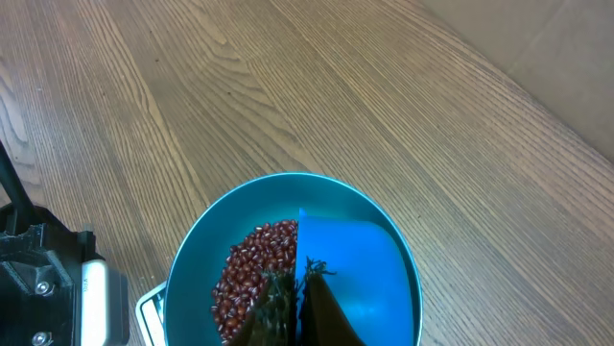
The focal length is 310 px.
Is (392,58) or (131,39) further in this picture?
(131,39)

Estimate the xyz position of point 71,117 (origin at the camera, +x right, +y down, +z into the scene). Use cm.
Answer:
(-30.5, -7.0, 40.3)

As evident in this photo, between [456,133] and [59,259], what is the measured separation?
35.8 centimetres

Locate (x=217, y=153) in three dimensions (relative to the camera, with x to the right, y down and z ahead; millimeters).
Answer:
(-101, -21, 363)

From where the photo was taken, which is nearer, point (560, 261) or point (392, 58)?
point (560, 261)

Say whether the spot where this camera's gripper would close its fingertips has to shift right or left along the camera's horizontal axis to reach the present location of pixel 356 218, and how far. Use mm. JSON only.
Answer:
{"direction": "right", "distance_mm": 41}

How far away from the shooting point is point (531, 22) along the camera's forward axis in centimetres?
32.0

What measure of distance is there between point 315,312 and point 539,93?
407 mm

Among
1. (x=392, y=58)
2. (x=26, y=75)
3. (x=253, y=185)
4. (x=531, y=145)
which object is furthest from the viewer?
(x=26, y=75)

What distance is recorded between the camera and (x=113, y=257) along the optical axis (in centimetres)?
32.4

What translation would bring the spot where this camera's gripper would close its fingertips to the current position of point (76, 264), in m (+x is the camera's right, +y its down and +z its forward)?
(-0.104, 0.008, 0.046)

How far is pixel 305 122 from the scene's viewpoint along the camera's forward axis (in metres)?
0.369

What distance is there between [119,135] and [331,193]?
11.71 inches

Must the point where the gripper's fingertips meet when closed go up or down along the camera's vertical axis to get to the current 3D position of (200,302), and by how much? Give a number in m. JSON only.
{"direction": "down", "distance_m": 0.064}

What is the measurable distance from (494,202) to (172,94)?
398 mm

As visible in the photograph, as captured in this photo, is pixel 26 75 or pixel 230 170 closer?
pixel 230 170

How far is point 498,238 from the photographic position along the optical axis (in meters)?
0.299

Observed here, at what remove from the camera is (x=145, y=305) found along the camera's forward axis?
0.946 ft

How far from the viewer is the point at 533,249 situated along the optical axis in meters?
0.292

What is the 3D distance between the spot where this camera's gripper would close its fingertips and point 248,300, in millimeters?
167

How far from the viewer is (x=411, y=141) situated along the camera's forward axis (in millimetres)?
347

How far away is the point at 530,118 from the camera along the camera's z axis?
346 millimetres

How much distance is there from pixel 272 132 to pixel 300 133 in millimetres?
33

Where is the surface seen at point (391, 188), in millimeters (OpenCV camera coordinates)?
(92, 18, 328)

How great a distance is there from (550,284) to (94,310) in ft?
1.145

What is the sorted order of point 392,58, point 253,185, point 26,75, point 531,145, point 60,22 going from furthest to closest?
point 60,22 → point 26,75 → point 392,58 → point 531,145 → point 253,185

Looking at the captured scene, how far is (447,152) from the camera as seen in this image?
1.111 feet
